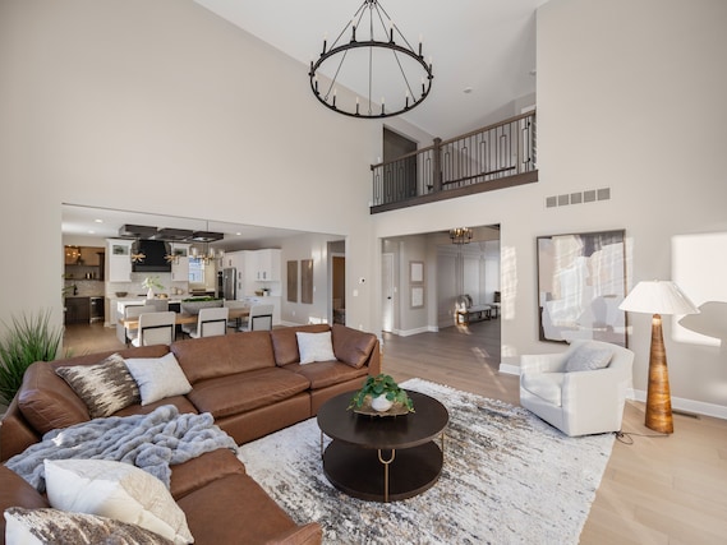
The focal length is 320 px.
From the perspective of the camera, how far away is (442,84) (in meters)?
6.65

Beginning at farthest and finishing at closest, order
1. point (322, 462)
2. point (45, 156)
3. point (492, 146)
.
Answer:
1. point (492, 146)
2. point (45, 156)
3. point (322, 462)

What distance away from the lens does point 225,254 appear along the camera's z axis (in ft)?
23.5

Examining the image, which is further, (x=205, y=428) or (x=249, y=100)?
(x=249, y=100)

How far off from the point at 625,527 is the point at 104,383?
142 inches

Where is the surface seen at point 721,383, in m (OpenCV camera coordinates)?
(3.77, 1.17, 3.23)

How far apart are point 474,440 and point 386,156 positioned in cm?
731

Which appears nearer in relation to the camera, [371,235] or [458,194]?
[458,194]

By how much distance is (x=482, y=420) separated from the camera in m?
3.21

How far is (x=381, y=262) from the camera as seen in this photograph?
726 centimetres

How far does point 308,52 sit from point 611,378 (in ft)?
21.2

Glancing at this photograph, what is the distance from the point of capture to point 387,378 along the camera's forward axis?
2494 mm

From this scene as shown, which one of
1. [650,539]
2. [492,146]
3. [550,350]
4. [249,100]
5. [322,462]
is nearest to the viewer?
[650,539]

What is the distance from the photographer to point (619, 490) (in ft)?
7.07

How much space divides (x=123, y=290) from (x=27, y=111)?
10.5 feet

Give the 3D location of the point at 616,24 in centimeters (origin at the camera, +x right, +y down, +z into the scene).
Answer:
(323, -315, 396)

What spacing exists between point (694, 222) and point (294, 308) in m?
7.35

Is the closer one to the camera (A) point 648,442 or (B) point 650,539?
(B) point 650,539

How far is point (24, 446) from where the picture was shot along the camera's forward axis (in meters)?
1.93

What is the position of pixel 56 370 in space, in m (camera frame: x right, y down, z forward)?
(-2.24, 0.72, 2.47)

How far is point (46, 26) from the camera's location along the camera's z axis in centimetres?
361

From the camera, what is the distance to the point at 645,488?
2.18m

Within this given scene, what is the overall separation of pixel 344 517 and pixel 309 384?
55.5 inches
